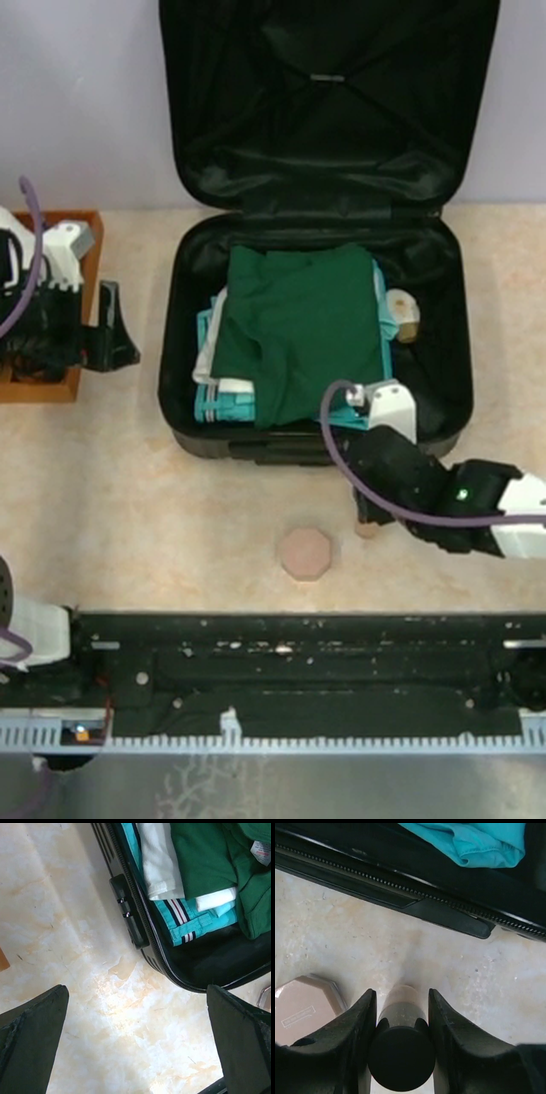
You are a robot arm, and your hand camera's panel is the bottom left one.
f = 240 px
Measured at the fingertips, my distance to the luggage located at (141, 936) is 5 inches.
